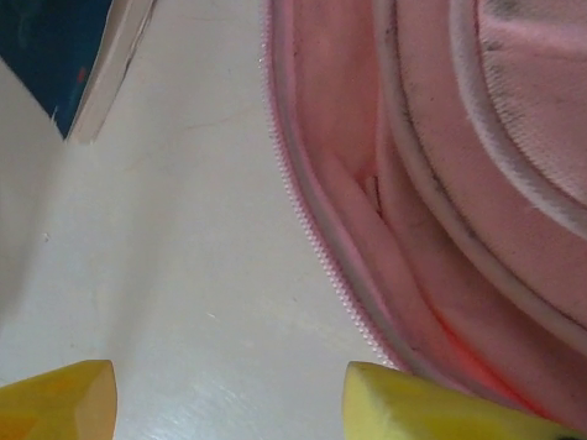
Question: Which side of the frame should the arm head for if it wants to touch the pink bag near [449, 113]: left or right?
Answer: right

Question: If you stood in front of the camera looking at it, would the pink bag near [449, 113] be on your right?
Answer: no

